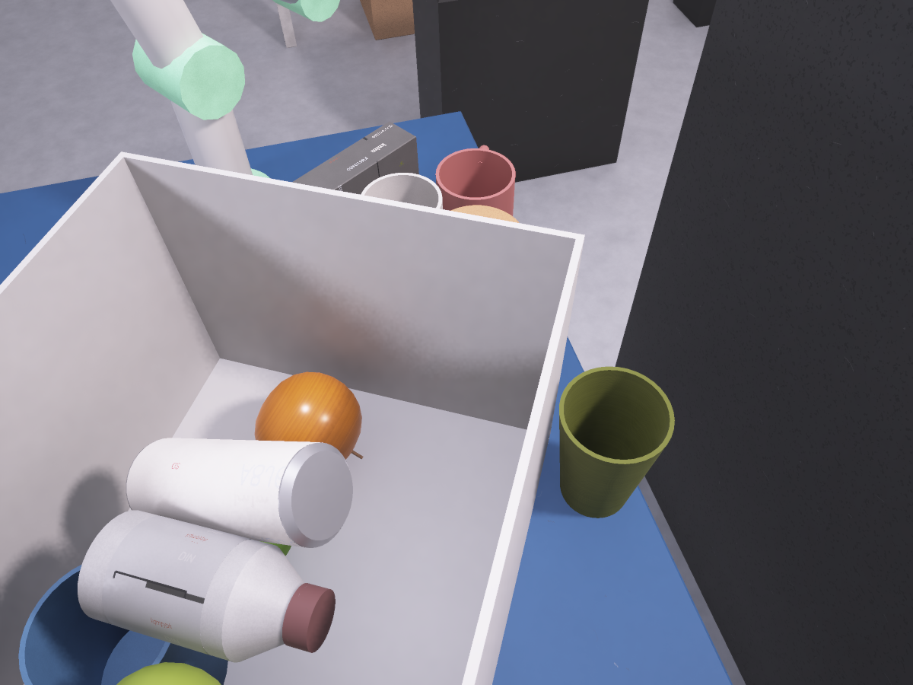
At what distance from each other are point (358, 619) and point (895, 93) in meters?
0.625

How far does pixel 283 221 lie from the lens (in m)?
0.454

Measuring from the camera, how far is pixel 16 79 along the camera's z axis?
7.591ft

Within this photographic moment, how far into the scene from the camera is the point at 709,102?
0.896 meters

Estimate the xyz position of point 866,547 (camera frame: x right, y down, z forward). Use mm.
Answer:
(462, 231, 790)

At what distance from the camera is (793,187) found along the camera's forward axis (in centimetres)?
77.5

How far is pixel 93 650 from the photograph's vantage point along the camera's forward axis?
44.7 cm

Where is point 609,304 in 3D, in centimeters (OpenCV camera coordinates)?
(36.4, -9.2, 167.8)

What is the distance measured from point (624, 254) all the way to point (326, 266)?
1407 millimetres

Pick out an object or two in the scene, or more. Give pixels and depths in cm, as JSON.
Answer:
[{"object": "bottle", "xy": [201, 588], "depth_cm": 33.3}]

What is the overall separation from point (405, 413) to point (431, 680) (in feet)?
0.674

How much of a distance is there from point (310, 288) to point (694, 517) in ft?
3.104

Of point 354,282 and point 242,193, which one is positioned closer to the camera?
point 242,193

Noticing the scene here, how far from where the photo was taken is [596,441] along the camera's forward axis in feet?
1.766

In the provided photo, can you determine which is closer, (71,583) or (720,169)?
(71,583)

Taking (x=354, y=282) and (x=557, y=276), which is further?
(x=354, y=282)

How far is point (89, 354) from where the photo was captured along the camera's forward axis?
45.6cm

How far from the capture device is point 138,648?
46.9 centimetres
